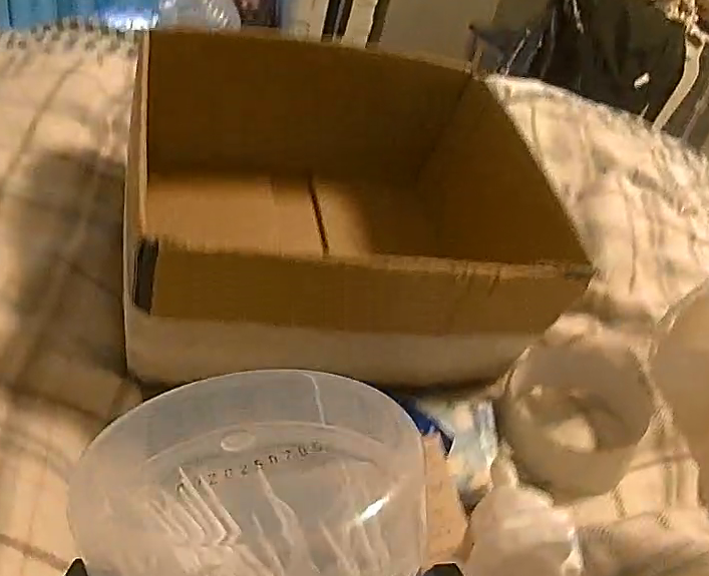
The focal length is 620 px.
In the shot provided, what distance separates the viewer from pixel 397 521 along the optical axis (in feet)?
0.29

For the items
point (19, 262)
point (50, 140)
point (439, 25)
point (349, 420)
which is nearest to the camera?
point (349, 420)

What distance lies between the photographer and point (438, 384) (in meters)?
0.33

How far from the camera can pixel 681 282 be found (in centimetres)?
47.0

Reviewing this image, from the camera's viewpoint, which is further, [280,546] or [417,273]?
[417,273]

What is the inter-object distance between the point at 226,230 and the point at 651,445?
285 millimetres

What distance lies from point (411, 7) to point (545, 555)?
2.08m

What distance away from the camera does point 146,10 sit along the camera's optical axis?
2090mm

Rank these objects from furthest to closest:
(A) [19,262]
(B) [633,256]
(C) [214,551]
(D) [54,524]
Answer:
1. (B) [633,256]
2. (A) [19,262]
3. (D) [54,524]
4. (C) [214,551]

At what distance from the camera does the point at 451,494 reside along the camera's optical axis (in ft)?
0.82

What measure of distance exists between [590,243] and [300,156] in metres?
0.22

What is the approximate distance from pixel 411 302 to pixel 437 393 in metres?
0.08

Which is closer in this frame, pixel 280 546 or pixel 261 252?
pixel 280 546

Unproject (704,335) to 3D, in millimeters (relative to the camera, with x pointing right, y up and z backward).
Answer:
(97, -8, -151)

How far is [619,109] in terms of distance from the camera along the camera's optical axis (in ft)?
4.73

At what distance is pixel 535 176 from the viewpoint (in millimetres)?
340

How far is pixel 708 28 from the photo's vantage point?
224.1 centimetres

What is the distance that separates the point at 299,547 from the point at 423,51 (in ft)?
7.31

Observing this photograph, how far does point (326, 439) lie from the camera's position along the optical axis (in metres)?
0.10

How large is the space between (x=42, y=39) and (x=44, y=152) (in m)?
0.22

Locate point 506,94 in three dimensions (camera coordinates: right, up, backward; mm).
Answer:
(172, 219, -652)

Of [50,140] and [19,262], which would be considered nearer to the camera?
[19,262]

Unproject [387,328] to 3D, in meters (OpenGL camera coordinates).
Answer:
(0.015, -0.018, -0.274)
